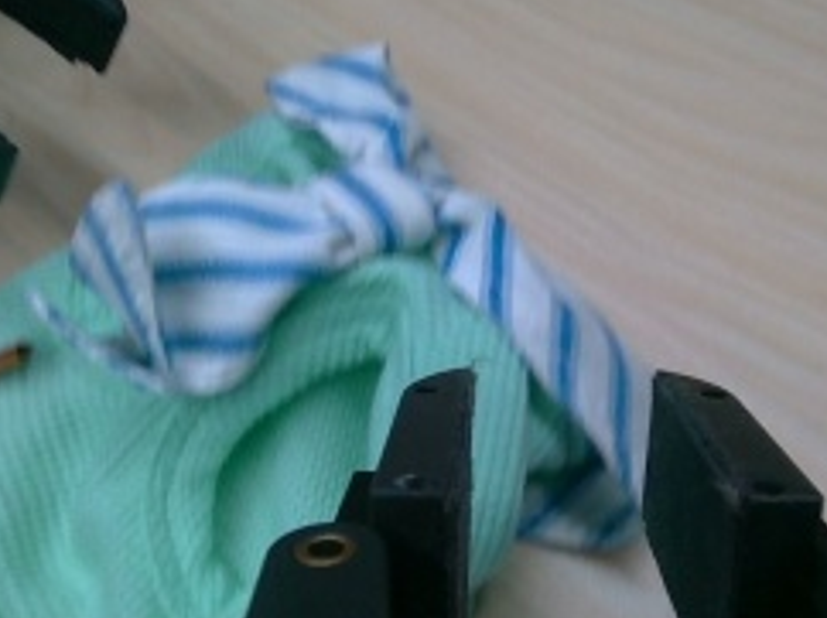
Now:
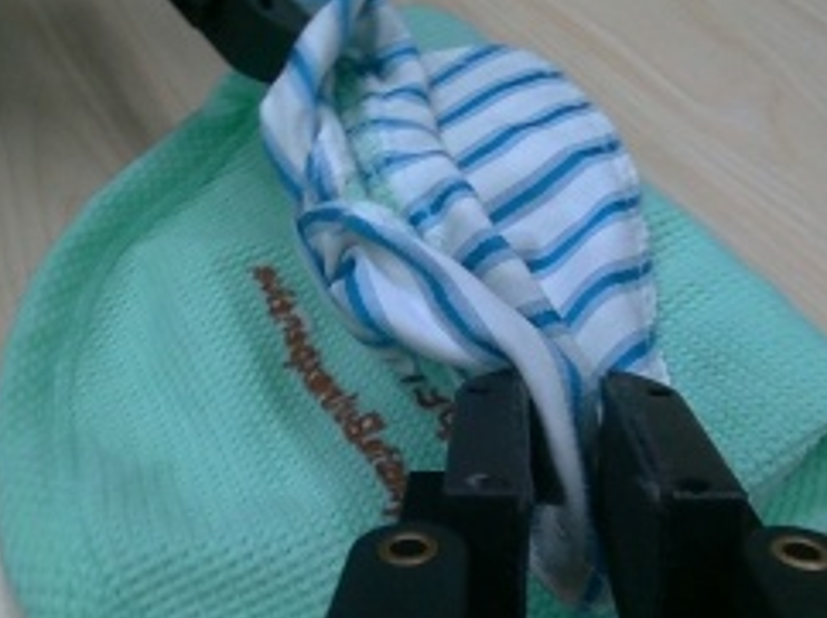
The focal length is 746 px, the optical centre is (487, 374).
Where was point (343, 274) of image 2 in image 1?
moved
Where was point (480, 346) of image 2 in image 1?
moved
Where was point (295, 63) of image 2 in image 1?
moved
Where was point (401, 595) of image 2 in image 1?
on the gripper
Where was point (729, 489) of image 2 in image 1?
on the gripper
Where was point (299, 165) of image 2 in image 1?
moved
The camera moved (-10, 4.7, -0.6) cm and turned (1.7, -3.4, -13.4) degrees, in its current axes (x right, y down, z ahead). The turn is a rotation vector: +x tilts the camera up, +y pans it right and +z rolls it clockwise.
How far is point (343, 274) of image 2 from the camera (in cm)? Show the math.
Same point in image 1: it moved, so can't triangulate
Depth ≈ 10.4 cm
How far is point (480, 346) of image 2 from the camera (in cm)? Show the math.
Same point in image 1: it moved, so can't triangulate
Depth ≈ 9.7 cm
